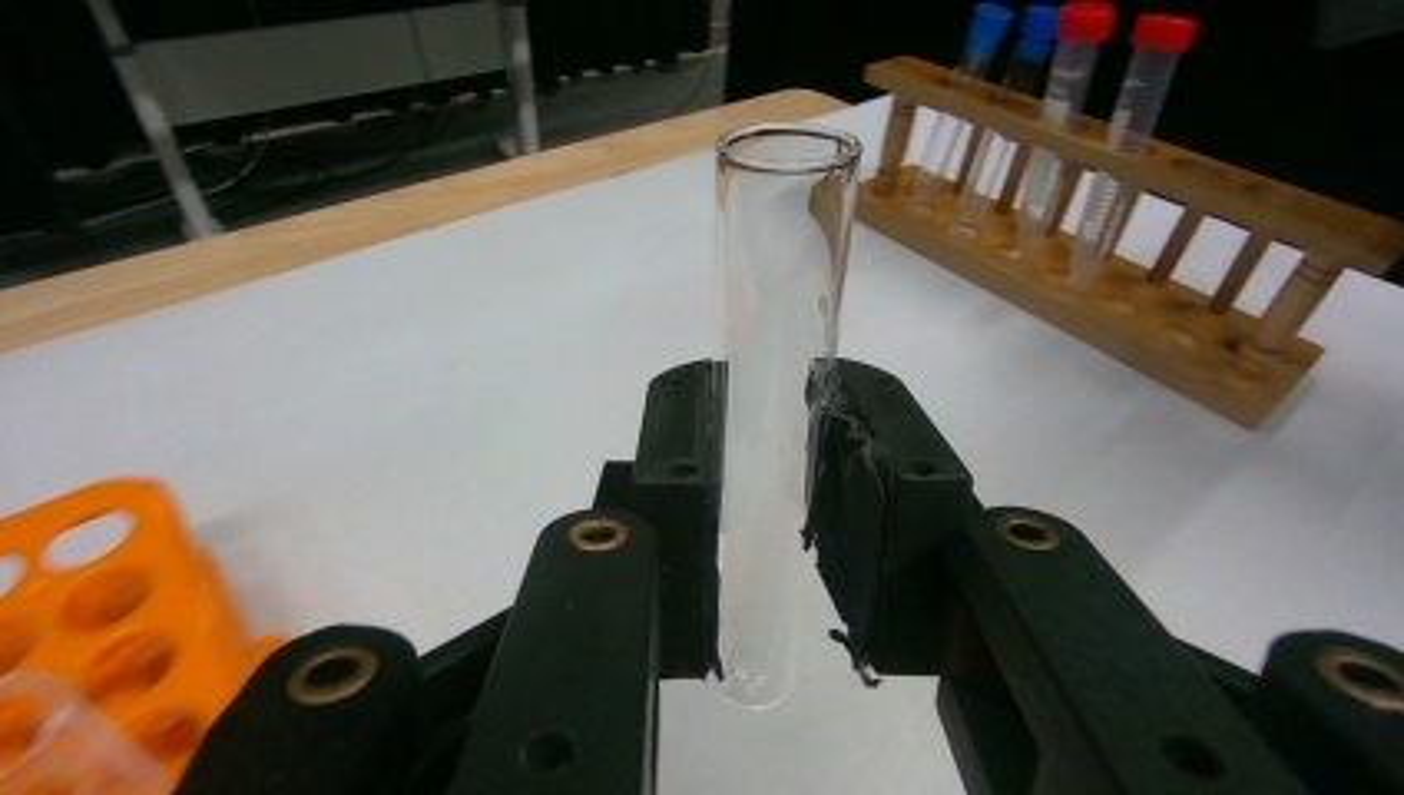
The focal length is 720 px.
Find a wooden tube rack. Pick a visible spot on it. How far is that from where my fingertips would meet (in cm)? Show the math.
Where the fingertips would meet: pixel (763, 446), depth ≈ 11.4 cm
Wooden tube rack: pixel (1230, 356), depth ≈ 32.0 cm
Forward = object depth - fingertip depth = 32.0 - 11.4 = 20.6 cm
Right of the fingertips ≈ 22.8 cm
Down from the fingertips ≈ -2.7 cm
Total distance = sqrt(forward^2 + right^2 + down^2) = sqrt(20.6^2 + 22.8^2 + (-2.7)^2) = 30.8 cm
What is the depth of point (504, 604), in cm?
22.4
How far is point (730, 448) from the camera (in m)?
0.080
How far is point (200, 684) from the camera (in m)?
0.152
